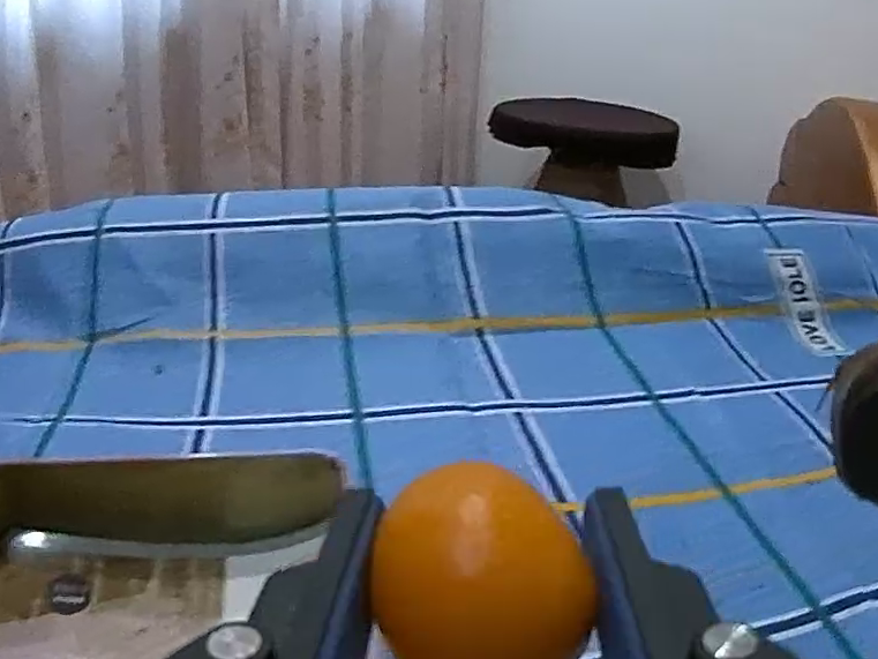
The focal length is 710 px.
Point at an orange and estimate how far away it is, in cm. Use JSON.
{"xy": [483, 584], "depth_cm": 9.3}
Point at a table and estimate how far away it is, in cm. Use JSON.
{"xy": [389, 282], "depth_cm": 42.7}
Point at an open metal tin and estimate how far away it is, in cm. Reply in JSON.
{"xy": [135, 501], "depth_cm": 23.5}
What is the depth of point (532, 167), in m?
2.577
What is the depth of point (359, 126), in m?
1.916
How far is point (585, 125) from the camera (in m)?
2.064
